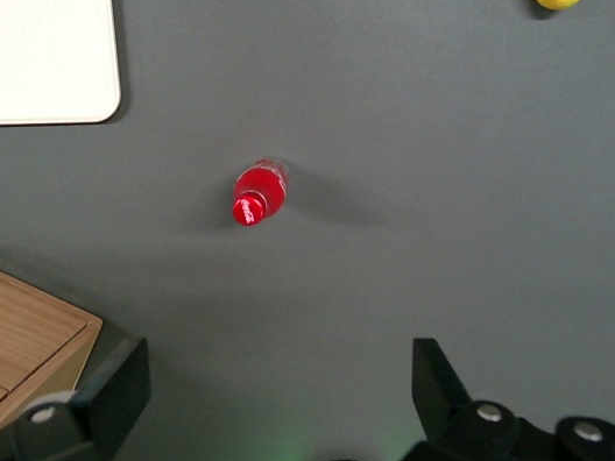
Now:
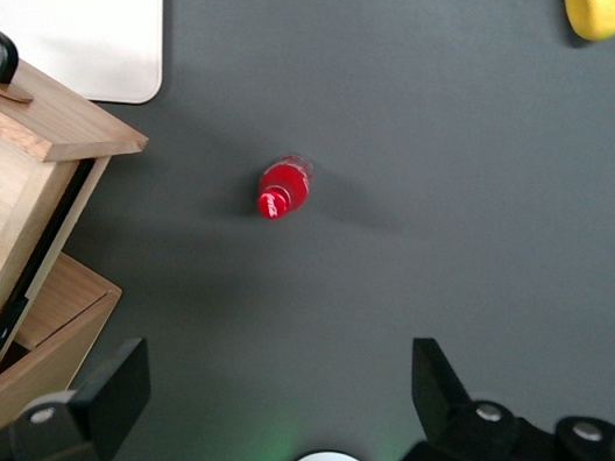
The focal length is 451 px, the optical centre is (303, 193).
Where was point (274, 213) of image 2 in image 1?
[251, 219]
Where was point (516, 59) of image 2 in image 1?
[483, 37]
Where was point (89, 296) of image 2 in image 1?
[66, 331]
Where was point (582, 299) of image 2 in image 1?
[578, 274]
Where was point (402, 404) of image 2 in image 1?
[408, 404]
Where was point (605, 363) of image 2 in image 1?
[607, 336]
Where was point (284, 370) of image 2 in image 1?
[283, 384]
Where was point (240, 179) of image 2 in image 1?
[214, 190]
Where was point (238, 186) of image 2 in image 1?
[212, 197]
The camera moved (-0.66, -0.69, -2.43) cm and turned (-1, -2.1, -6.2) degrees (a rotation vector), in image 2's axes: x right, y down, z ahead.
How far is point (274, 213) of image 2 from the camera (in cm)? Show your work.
In image 1: (251, 219)
Lens distortion: small
Without the rotation = (251, 219) rotated by (1, 2.1, 6.2) degrees = (266, 206)
Parallax in x = 266 − 274 = -8 px, too small to triangulate
Depth by eye ≈ 43.0 cm
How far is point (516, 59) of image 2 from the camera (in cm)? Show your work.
In image 1: (483, 37)
Lens distortion: small
Without the rotation = (483, 37) rotated by (1, 2.1, 6.2) degrees = (520, 47)
Parallax in y = 47 − 59 = -12 px
Pixels from centre = 47 − 193 = -146 px
Depth = (focal length × move down − pixels from centre × move ahead) ÷ parallax = (451 × (-0.69) − (-146) × (-2.43)) ÷ (-12) = (-311.19 − 354.78) ÷ (-12) = -665.97 ÷ (-12) = 55.5 cm
